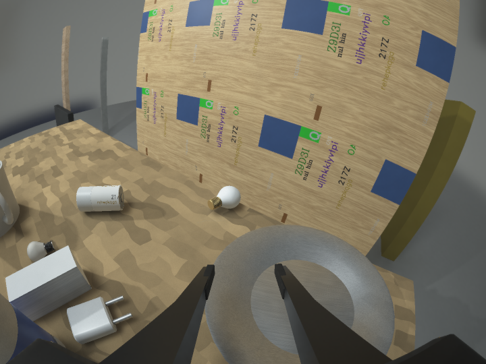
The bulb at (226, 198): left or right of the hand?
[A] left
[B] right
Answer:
A
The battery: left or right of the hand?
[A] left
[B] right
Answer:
A
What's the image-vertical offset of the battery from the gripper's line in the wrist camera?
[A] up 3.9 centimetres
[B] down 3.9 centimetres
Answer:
A
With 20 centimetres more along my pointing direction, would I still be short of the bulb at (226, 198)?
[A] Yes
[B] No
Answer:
B
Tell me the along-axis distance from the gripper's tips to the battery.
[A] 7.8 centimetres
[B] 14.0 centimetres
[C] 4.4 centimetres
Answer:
A
